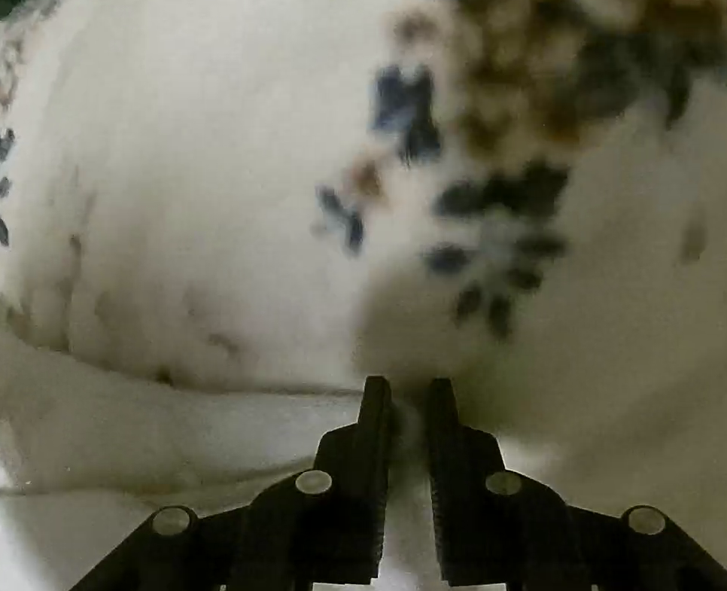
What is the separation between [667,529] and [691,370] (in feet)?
0.176

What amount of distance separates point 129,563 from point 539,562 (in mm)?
61

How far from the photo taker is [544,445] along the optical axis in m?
0.104

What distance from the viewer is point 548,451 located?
0.342 ft

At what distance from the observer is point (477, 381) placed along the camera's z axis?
111 millimetres

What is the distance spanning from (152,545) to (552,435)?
9.1 centimetres

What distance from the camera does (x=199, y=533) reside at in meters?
0.066

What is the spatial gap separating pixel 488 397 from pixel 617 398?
0.032 meters

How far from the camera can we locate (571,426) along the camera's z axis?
102 millimetres

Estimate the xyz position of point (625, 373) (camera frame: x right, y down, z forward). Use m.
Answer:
(0.062, 0.020, 0.097)

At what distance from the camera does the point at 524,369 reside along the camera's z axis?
10.6 cm

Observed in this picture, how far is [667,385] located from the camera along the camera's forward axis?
94 millimetres

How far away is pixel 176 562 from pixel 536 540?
0.053m

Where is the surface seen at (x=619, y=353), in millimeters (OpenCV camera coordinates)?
(61, 15, 98)

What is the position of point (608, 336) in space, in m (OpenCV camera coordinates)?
(0.058, 0.010, 0.099)

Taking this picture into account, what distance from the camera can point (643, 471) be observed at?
95mm

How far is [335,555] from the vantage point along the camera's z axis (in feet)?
0.213

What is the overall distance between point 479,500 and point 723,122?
0.105m
